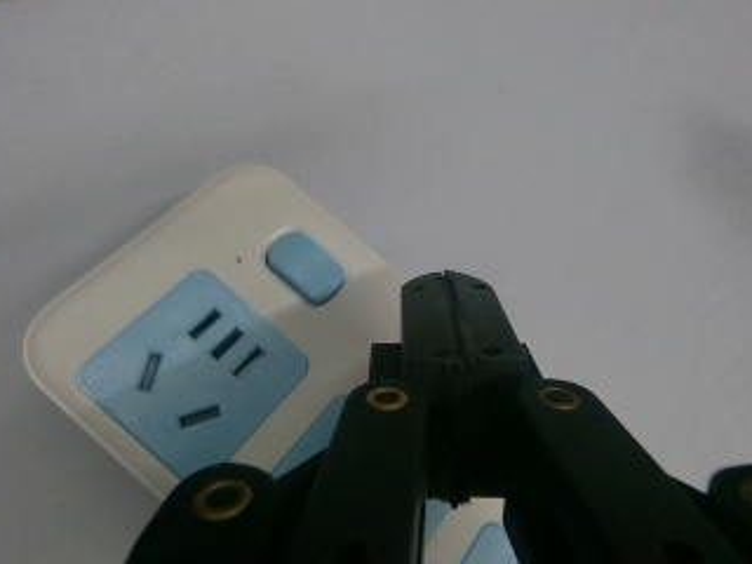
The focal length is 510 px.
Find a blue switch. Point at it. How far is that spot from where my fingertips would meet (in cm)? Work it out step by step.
Where the fingertips would meet: pixel (438, 316), depth ≈ 11.4 cm
Blue switch: pixel (301, 264), depth ≈ 12.0 cm
Forward = object depth − fingertip depth = 12.0 − 11.4 = 0.6 cm
Right of the fingertips ≈ -3.1 cm
Down from the fingertips ≈ -1.2 cm
Total distance = √(forward² + right² + down²) = √(0.6² + (-3.1)² + (-1.2)²) = 3.4 cm
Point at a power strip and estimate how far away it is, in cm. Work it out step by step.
Pixel: (198, 348)
Edge pixels: (112, 450), (338, 224)
Apparent span = √((338 − 112)² + (450 − 224)²) = 320 px
Actual span ≈ 6.8 cm
Distance from the camera = focal length × actual span ÷ apparent span = 510 × 6.8 ÷ 320 = 10.8 cm
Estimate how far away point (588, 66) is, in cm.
22.0
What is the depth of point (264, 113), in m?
0.17
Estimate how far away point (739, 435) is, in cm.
17.1
